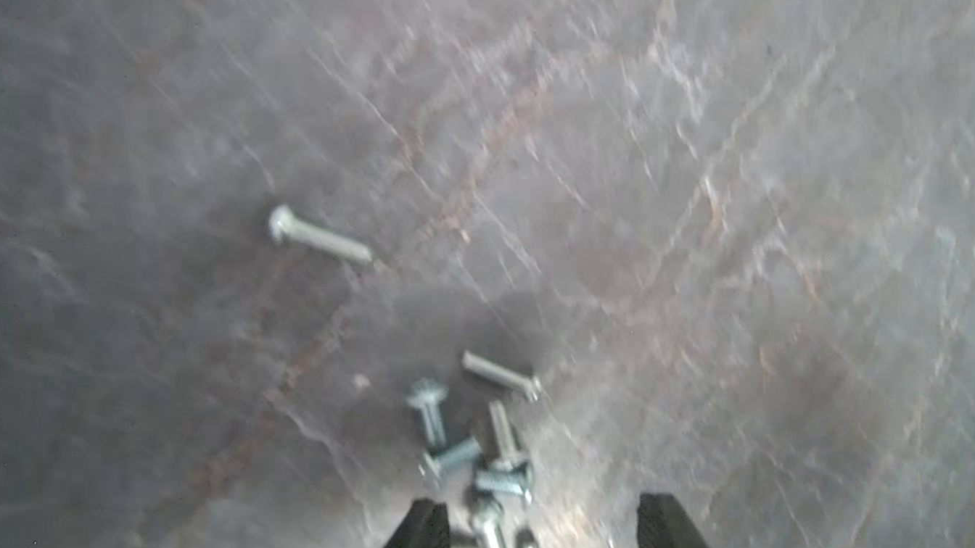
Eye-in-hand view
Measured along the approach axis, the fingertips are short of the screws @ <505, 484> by 1.2 inches.
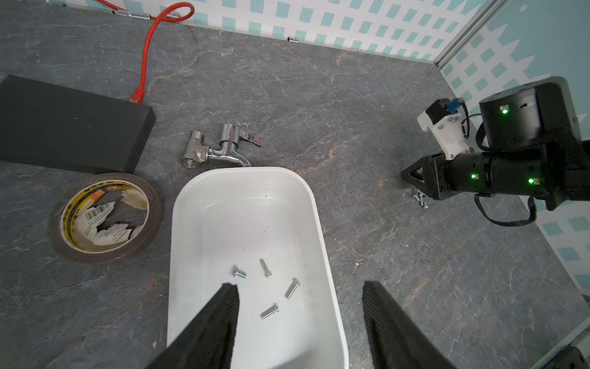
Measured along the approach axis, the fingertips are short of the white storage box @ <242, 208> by 7.4 inches.
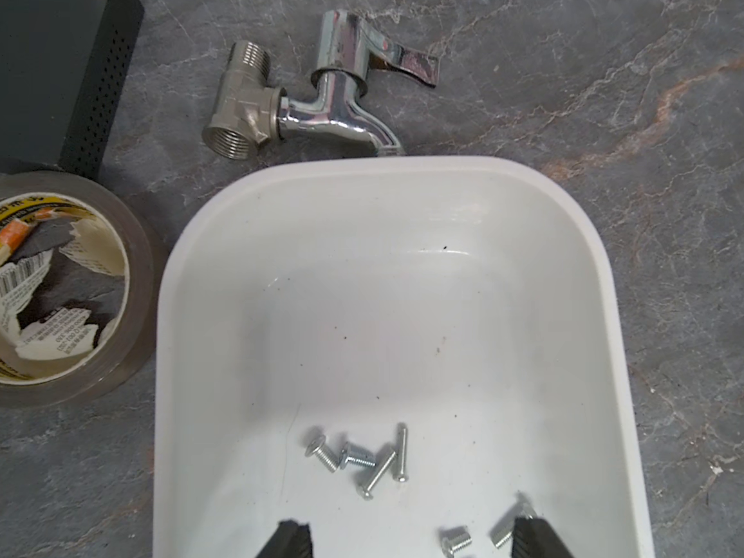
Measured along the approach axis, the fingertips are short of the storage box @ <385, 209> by 4.7 inches.
